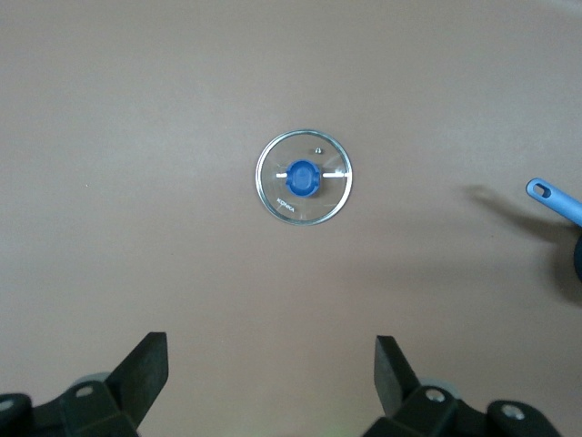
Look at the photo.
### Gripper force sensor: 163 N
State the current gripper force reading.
The gripper force sensor reads 163 N.

### What's the distance to the blue handle at [552, 197] from the camera position? Answer in cm.
52.5

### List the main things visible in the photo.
Glass lid, blue handle, black gripper fingers

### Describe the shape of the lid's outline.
The lid is round.

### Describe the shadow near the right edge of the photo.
A soft-edged, dark shadow falls on the pale surface there.

### How far is pixel [221, 176] from where the picture was taken? Answer in cm.
64.6

